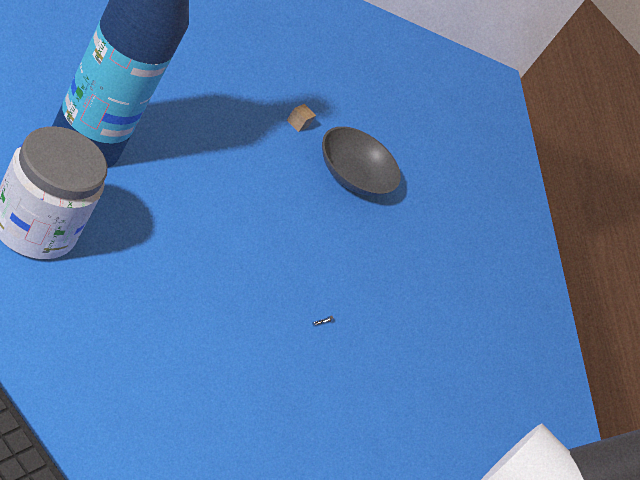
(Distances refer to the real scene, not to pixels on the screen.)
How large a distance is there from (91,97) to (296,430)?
376 millimetres

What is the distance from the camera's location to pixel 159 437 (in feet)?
3.116

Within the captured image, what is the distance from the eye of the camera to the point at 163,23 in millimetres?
999

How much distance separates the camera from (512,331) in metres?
1.284

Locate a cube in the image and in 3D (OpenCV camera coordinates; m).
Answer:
(301, 117), at (-0.022, -0.148, 1.322)

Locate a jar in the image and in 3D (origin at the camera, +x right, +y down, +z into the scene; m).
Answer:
(50,192), at (-0.234, -0.041, 0.948)

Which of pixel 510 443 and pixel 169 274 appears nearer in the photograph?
pixel 169 274

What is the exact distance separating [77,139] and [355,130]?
0.443 metres

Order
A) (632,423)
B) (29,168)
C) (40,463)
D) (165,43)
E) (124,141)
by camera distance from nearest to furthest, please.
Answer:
(40,463) → (29,168) → (165,43) → (124,141) → (632,423)

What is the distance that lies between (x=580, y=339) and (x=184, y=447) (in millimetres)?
1853

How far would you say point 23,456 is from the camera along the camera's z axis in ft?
2.808

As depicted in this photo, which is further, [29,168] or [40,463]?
[29,168]

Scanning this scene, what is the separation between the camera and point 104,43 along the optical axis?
3.355 feet

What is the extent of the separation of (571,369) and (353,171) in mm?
351

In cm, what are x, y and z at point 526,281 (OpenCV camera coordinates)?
(25.7, 5.2, 136.3)

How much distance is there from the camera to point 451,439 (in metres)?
1.121

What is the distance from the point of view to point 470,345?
123.1 centimetres

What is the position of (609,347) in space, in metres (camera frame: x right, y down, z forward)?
(0.711, 0.264, 2.685)

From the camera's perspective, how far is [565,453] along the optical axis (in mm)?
659
